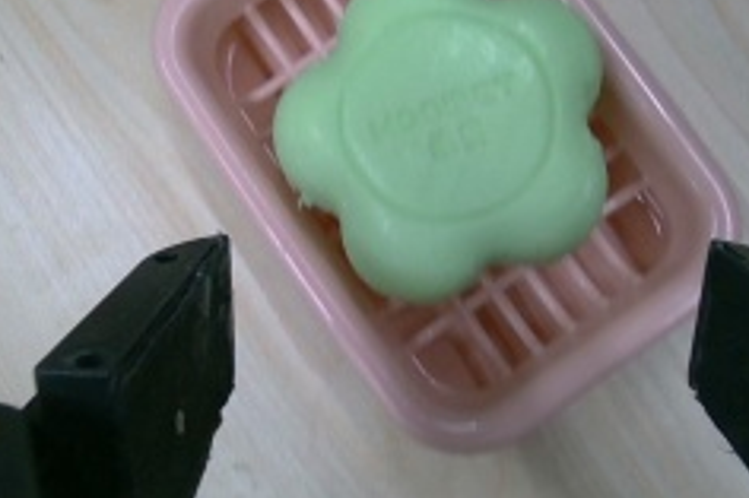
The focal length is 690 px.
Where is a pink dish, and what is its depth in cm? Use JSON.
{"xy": [477, 363], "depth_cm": 15.1}
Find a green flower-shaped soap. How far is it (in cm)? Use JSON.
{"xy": [436, 144], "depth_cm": 12.4}
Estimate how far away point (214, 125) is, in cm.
14.7
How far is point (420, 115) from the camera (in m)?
0.124
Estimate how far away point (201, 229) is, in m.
0.178
